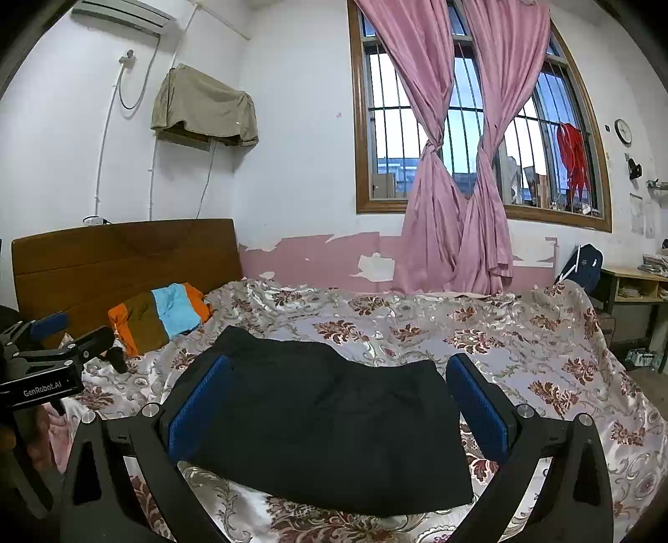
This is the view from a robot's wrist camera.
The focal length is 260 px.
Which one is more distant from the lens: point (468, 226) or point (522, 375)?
point (468, 226)
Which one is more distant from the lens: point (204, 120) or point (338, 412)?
point (204, 120)
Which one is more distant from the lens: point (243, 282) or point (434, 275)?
point (243, 282)
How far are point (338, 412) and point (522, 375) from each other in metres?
0.50
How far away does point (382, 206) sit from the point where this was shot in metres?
1.43
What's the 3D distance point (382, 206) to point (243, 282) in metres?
0.97
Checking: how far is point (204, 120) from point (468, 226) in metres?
1.66
